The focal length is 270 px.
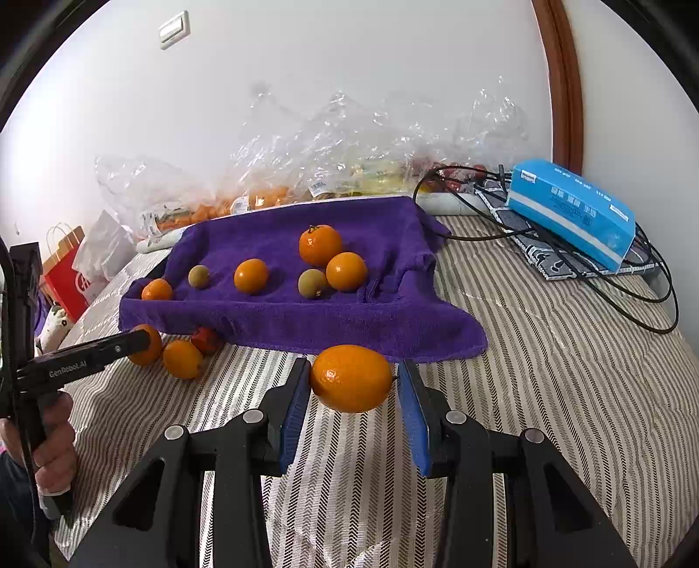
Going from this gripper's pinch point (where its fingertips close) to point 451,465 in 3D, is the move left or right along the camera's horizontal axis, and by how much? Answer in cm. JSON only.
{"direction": "right", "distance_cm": 2.7}

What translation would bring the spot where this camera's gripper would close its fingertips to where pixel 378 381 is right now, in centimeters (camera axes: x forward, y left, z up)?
(-1.9, -0.9, 0.1)

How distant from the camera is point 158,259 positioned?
413mm

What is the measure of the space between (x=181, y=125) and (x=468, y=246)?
24.77 inches

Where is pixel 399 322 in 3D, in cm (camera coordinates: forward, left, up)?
(16.1, -2.7, -1.5)

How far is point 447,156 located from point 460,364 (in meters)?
0.328

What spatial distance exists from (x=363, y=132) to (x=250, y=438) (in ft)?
1.457

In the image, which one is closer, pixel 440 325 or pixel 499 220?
pixel 440 325

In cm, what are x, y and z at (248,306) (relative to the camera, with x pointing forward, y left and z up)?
(18.5, 7.7, -0.7)

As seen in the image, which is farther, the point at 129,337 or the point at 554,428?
the point at 129,337

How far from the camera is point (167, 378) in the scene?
185mm

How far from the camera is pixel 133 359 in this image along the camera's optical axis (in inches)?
7.14

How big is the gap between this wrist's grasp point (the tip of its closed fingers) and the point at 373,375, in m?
0.021

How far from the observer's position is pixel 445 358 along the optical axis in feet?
0.543

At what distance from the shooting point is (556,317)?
0.569ft

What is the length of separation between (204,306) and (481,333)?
0.699 feet

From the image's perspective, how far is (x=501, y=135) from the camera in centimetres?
35.2

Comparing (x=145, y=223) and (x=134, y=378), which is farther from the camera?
(x=145, y=223)

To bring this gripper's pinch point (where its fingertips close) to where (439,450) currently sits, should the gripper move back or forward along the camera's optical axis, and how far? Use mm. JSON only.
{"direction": "back", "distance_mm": 62}

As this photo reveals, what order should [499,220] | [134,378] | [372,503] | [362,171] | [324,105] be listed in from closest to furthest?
[372,503]
[134,378]
[499,220]
[362,171]
[324,105]

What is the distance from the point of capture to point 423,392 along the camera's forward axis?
0.090 m

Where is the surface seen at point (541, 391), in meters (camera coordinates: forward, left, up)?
(0.132, -0.118, -0.059)

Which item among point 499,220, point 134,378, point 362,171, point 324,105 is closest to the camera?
point 134,378

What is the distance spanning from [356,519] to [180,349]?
171mm

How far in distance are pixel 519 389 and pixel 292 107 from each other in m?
0.543

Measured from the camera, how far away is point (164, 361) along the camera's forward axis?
0.172m

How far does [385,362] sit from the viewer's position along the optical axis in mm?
117
